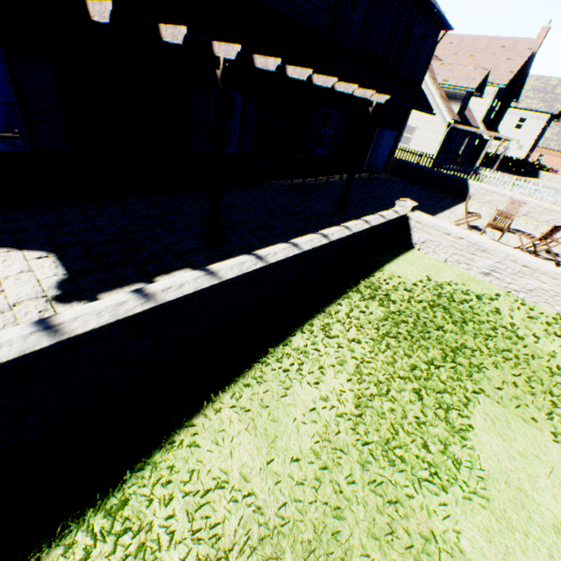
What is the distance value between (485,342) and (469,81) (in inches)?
970

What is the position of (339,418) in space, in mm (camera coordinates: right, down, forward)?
(712, 1662, 3377)

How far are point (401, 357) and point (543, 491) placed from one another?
76.7 inches

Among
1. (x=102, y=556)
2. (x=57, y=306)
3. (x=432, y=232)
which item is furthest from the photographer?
(x=432, y=232)

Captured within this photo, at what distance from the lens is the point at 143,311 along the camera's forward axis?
2.80 m

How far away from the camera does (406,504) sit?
2785mm

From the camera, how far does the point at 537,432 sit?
3617 millimetres

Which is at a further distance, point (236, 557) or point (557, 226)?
point (557, 226)

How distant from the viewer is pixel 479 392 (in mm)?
3889

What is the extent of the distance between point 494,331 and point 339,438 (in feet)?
12.5

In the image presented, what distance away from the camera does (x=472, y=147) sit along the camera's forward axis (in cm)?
2964

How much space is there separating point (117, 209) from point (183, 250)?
2232 millimetres

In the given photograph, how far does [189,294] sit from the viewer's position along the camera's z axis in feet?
10.3

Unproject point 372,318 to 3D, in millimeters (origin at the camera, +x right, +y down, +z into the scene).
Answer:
(1618, 667, 4906)

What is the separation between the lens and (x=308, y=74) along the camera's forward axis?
16.0ft

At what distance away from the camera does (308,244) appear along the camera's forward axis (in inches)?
184

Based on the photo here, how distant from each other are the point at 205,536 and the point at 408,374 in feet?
10.0

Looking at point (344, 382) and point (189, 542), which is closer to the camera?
point (189, 542)

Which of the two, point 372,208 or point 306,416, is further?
point 372,208

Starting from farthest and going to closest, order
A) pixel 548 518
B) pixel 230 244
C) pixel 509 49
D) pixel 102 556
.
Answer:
pixel 509 49 → pixel 230 244 → pixel 548 518 → pixel 102 556

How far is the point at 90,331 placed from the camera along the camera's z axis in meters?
2.49

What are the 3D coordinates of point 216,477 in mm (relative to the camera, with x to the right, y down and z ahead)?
(-624, 1907, 2719)

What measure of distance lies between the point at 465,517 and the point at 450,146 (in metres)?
28.6
